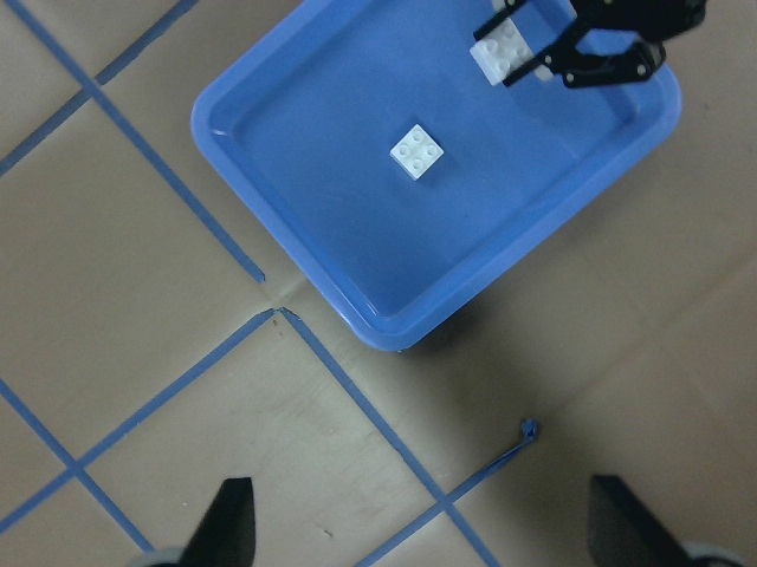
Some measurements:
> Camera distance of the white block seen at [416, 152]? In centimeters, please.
45.7 cm from the camera.
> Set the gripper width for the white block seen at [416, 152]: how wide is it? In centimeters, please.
Something like 3.4 cm.
